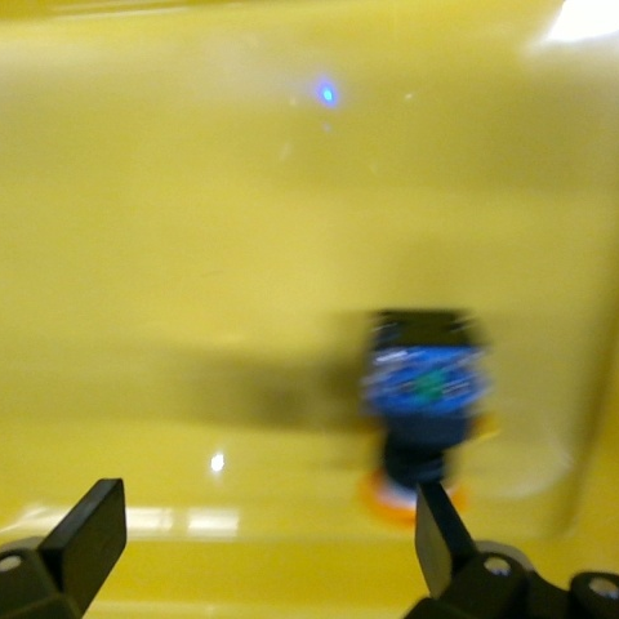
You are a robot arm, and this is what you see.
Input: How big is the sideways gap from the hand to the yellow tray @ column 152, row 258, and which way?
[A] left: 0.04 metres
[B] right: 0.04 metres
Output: [A]
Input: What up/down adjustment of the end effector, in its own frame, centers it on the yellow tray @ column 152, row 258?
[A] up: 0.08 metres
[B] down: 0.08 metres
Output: [A]
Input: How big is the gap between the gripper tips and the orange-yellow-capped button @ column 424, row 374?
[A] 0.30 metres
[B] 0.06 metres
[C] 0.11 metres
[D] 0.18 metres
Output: [B]
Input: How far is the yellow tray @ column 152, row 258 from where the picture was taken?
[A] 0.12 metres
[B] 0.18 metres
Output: [B]
